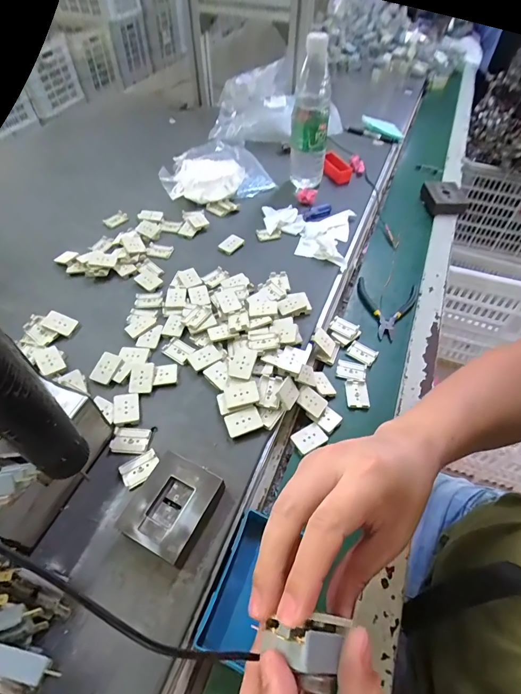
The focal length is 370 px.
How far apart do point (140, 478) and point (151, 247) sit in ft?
1.20

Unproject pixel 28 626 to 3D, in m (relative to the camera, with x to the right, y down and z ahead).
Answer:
(-0.171, 0.205, 0.272)

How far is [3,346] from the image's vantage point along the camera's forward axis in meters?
0.19

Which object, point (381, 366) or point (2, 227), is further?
point (2, 227)

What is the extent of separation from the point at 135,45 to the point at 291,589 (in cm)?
262.2

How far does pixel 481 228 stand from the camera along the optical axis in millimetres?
1323

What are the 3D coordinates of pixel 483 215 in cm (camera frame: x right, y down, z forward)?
(78.6, -46.4, 130.7)

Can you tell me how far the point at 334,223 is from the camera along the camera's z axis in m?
0.62

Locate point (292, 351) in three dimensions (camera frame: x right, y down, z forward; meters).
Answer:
(0.039, 0.006, 0.453)

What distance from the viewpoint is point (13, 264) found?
1.934 feet

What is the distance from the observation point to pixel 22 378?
0.665 ft

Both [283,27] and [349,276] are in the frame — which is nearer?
[349,276]

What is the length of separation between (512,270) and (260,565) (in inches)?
61.74

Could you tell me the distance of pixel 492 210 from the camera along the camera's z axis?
4.226 ft

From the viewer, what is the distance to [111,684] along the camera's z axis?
28.0 cm

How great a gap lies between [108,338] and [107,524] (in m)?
0.23

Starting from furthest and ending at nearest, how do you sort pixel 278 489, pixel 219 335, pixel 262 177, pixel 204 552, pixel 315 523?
1. pixel 262 177
2. pixel 219 335
3. pixel 278 489
4. pixel 204 552
5. pixel 315 523

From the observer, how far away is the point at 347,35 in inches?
40.85

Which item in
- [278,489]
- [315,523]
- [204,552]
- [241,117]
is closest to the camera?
[315,523]

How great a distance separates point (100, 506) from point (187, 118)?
0.87 meters

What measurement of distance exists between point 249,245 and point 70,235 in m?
0.32

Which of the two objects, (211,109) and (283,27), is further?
(211,109)

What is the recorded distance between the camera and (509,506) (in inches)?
15.58
